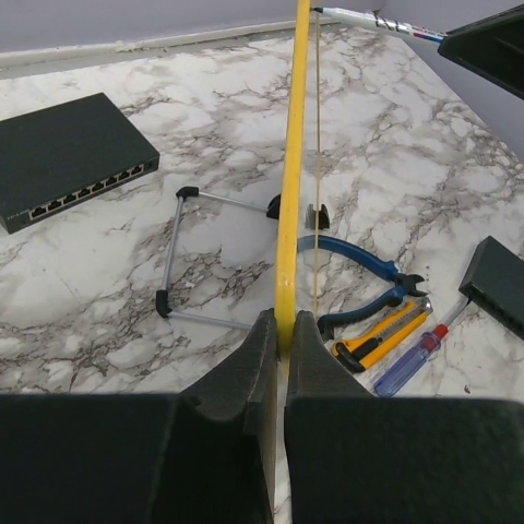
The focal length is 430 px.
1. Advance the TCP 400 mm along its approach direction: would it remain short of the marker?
no
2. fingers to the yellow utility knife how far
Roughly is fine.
290 mm
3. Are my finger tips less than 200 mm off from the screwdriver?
no
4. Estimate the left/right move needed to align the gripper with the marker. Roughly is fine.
right by 49 mm
